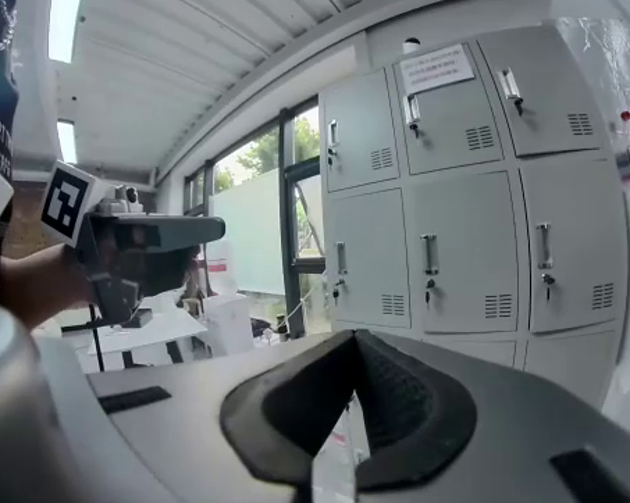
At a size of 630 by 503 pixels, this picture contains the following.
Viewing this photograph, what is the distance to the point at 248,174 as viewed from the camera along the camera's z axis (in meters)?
2.399

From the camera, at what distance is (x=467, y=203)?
0.435m

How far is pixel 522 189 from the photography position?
0.344m

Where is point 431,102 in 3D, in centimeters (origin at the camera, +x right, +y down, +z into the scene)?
(33.0, -44.0, 46.1)

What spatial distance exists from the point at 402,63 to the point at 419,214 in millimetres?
532

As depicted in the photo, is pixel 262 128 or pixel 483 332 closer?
pixel 483 332

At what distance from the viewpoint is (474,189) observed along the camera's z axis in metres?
0.419

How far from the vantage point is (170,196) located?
345.5 centimetres

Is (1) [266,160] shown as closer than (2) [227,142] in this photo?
Yes

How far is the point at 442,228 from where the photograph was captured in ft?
1.584

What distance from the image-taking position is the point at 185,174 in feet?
11.565

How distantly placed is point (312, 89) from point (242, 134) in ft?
3.735

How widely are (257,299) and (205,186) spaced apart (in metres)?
1.921

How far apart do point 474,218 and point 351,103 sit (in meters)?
0.575

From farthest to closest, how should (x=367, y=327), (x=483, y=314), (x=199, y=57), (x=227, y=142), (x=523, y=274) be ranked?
(x=227, y=142), (x=199, y=57), (x=367, y=327), (x=483, y=314), (x=523, y=274)

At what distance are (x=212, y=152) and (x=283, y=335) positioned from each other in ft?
8.545

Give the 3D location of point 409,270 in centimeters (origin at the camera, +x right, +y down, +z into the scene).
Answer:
(26.3, 5.8, 55.2)

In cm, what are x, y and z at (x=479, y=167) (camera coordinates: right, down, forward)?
(41.3, -21.0, 40.5)

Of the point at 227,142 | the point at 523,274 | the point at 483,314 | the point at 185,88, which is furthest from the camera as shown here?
the point at 227,142

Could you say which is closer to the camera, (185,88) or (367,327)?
(367,327)

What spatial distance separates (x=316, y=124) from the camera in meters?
1.731

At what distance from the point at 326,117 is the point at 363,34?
3.540 ft

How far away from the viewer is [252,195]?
2.289 metres
